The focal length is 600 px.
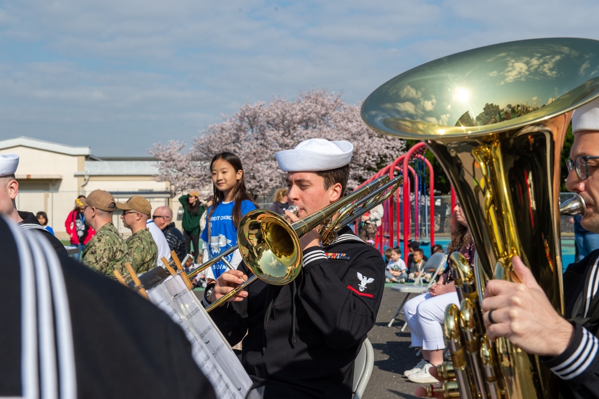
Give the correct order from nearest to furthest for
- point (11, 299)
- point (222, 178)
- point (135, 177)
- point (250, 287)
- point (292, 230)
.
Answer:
point (11, 299), point (292, 230), point (250, 287), point (222, 178), point (135, 177)

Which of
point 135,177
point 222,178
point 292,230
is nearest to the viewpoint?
point 292,230

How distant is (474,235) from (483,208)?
0.27ft

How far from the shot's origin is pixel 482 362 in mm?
1449

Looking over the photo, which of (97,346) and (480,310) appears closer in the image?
(97,346)

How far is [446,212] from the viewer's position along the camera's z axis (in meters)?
18.8

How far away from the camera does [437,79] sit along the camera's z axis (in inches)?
68.4

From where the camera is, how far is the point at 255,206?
5152 millimetres

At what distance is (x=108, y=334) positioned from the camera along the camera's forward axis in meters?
0.61

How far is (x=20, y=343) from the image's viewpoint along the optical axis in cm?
58

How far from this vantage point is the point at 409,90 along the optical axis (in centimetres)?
177

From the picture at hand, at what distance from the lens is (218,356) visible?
6.27ft

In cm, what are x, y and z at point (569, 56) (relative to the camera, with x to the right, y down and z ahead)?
(70, -37, 154)

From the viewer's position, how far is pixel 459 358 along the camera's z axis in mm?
1477

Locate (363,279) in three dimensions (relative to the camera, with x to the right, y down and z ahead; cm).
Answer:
(26, 32, 239)

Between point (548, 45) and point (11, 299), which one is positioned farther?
point (548, 45)

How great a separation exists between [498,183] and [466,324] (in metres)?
0.35

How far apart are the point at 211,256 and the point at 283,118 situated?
2263 cm

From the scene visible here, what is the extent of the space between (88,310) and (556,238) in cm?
120

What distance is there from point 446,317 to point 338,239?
1.14m

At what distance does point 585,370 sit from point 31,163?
38572mm

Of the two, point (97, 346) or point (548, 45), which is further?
point (548, 45)

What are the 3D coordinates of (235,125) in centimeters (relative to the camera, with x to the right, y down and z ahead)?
(-302, -346, 2797)
